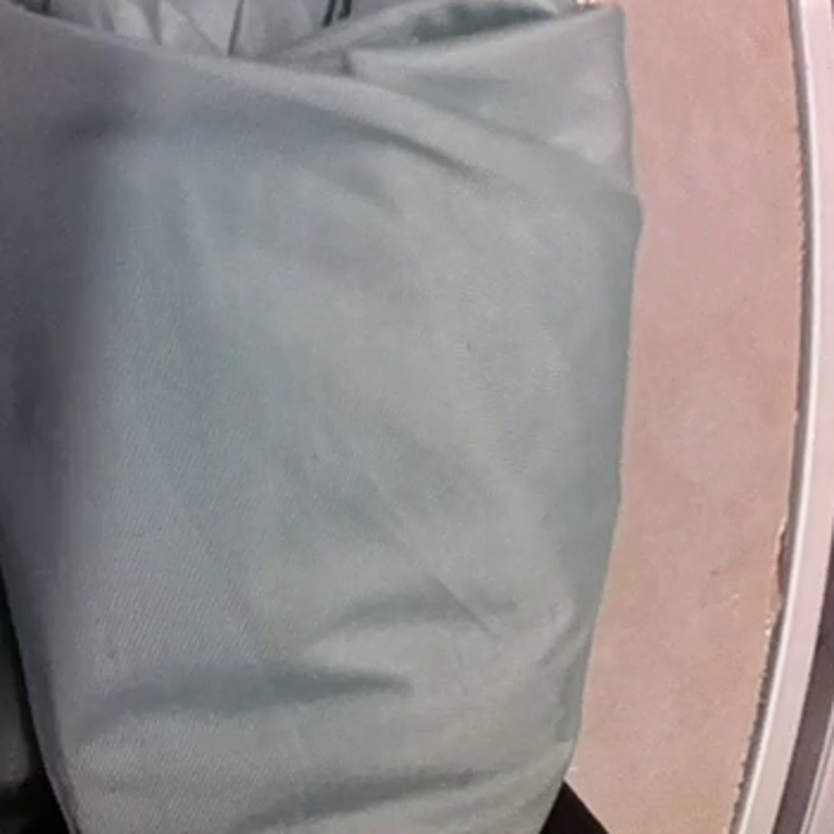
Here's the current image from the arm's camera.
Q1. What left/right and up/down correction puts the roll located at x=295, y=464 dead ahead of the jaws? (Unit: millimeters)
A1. 1 millimeter left / 50 millimeters up

